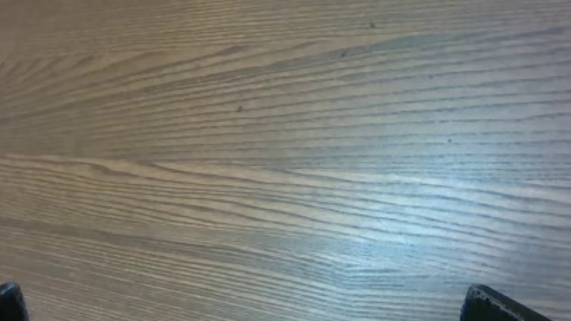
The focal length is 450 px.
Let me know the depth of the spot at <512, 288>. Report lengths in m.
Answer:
Roughly 0.329 m
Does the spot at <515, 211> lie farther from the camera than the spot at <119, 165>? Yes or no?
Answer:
No
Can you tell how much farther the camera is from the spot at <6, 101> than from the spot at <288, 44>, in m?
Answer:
Roughly 0.095 m
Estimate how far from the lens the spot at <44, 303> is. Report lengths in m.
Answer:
Roughly 0.436 m
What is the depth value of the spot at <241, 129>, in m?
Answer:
Roughly 0.415 m
